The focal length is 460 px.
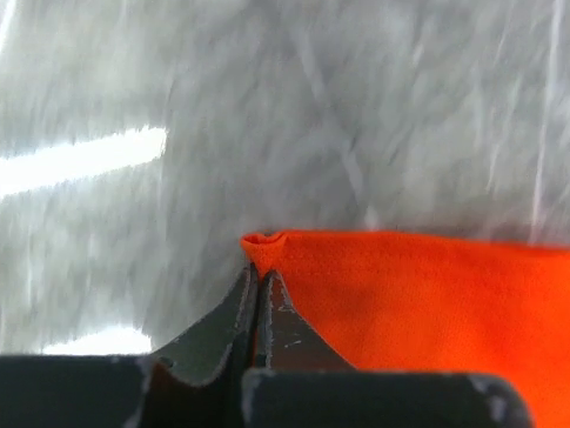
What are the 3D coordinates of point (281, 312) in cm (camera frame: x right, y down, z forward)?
(-0.1, 2.2, 10.4)

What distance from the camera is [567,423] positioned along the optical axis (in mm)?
174

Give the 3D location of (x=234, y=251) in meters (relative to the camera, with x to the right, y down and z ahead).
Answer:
(-0.016, 0.012, 0.150)

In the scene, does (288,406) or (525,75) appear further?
(525,75)

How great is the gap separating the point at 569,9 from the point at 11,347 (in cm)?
21.3

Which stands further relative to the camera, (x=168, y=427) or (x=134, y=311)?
(x=134, y=311)

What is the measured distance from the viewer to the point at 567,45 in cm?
15.5

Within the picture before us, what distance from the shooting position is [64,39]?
0.424 ft

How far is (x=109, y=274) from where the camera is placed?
14.5 cm

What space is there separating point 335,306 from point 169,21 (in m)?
0.10

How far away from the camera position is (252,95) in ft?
0.46

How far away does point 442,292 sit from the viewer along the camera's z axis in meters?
0.16

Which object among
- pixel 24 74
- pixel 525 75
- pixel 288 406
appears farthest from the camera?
pixel 525 75

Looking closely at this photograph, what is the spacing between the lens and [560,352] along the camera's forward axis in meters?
0.17

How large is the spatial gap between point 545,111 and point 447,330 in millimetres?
84

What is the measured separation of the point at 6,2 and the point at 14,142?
0.04 m

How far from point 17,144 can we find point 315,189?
90 mm

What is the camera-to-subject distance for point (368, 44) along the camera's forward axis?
144 millimetres

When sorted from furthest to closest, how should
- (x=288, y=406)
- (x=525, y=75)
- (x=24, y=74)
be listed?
(x=525, y=75)
(x=24, y=74)
(x=288, y=406)

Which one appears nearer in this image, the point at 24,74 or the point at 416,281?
the point at 24,74

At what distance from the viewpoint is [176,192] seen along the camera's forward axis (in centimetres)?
14.3

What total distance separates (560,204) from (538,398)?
0.236 feet

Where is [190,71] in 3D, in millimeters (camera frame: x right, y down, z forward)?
(-28, -42, 137)
